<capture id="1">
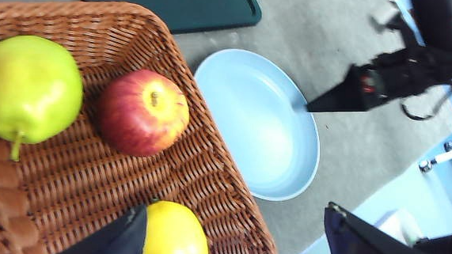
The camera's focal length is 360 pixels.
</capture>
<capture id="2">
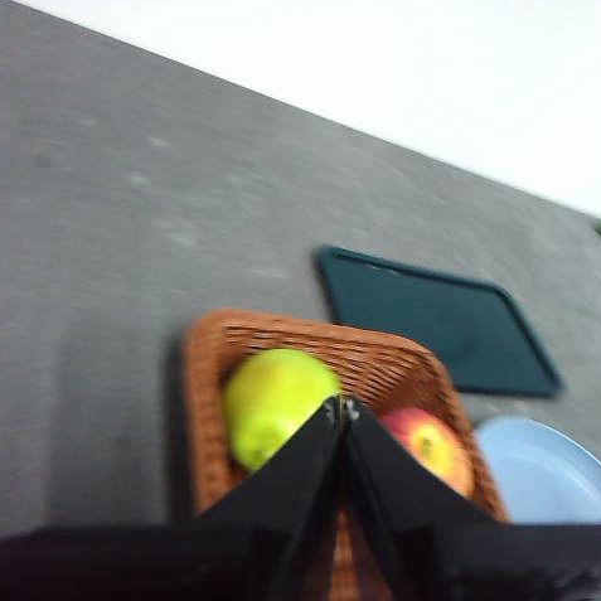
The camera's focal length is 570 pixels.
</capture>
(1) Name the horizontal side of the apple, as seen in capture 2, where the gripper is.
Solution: left
